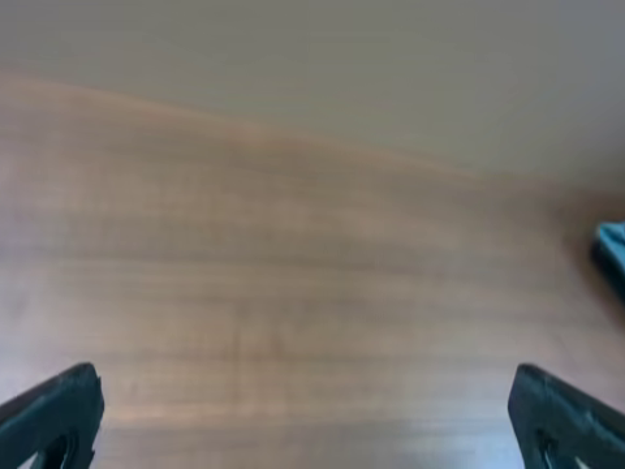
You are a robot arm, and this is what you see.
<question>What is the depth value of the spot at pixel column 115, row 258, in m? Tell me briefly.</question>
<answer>In camera coordinates, the spot at pixel column 115, row 258 has a depth of 0.368 m.</answer>
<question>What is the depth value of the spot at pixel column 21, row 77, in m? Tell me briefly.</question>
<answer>In camera coordinates, the spot at pixel column 21, row 77 has a depth of 0.477 m.</answer>
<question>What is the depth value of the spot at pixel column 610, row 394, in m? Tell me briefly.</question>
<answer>In camera coordinates, the spot at pixel column 610, row 394 has a depth of 0.457 m.</answer>
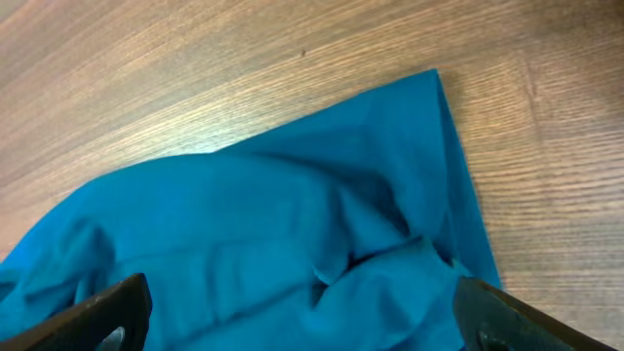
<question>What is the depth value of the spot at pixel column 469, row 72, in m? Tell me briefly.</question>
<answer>In camera coordinates, the spot at pixel column 469, row 72 has a depth of 0.195 m.</answer>
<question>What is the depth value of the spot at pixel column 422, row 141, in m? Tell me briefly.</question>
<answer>In camera coordinates, the spot at pixel column 422, row 141 has a depth of 0.198 m.</answer>
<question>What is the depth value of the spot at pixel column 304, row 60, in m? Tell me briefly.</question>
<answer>In camera coordinates, the spot at pixel column 304, row 60 has a depth of 0.244 m.</answer>
